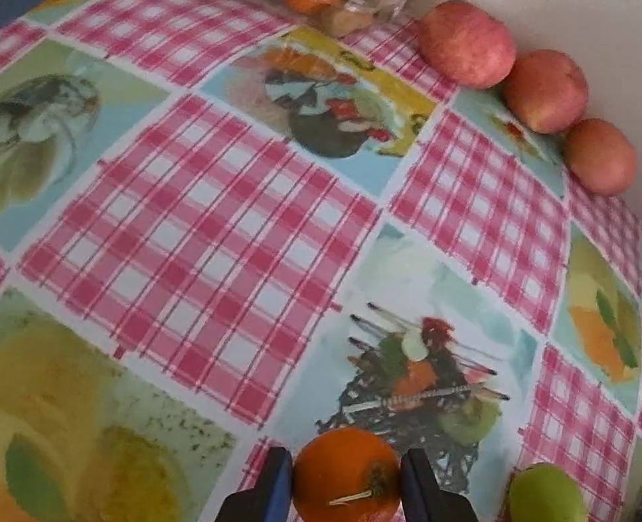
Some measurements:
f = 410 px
depth from camera for point (251,163)
Answer:
About 0.195 m from the camera.
depth from camera for point (637,81)
Answer:
About 0.274 m from the camera.
depth from camera for point (532,79)
Answer:
About 0.288 m from the camera.
depth from camera for point (554,299)
Answer:
About 0.232 m from the camera.
depth from camera for point (457,28)
Answer:
About 0.261 m from the camera.
depth from camera for point (508,125)
Answer:
About 0.308 m from the camera.
How far from point (554,299) is point (508,125)?
Answer:
roughly 0.159 m
